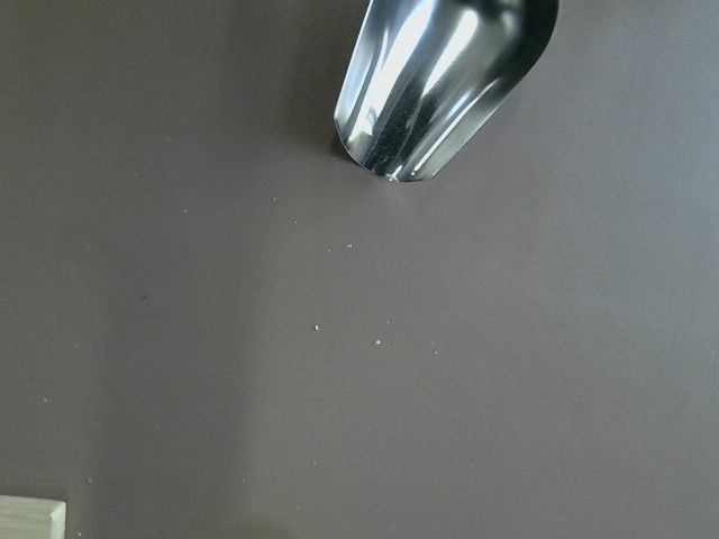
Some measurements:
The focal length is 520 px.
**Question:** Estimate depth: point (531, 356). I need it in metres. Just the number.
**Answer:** 0.331

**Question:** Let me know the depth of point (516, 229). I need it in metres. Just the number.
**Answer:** 0.324

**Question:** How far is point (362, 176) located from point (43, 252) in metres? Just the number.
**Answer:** 0.197

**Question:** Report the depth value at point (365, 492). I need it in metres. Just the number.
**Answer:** 0.332

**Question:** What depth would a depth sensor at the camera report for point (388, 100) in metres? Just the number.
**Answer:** 0.296

